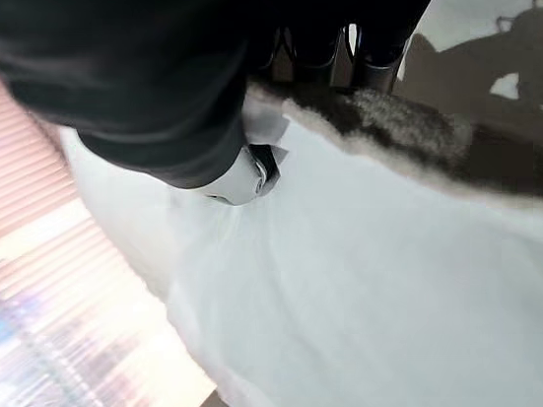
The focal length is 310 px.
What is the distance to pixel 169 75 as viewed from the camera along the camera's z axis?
6.8 centimetres

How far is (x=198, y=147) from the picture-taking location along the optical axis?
3.42 inches

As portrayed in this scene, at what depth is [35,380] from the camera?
1022 millimetres

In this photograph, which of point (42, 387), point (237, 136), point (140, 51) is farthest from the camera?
point (42, 387)

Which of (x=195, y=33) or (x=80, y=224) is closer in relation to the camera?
(x=195, y=33)

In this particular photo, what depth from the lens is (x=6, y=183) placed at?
1156 mm

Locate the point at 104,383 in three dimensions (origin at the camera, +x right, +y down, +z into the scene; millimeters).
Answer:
(-601, 651, 1103)

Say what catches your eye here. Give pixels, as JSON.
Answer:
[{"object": "white cloth", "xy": [409, 291]}]

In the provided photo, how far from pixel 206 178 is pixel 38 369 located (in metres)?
1.343

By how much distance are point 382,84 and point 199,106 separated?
7.1 cm

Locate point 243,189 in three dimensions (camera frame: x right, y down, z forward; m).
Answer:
(-0.011, -0.006, 0.127)

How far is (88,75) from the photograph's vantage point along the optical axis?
0.197ft

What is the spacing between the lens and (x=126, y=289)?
4.032ft

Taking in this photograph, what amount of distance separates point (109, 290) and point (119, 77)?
134.1 centimetres

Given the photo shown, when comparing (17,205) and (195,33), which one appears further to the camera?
(17,205)

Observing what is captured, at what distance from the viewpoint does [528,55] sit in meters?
0.227

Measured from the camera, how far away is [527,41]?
22.5 centimetres
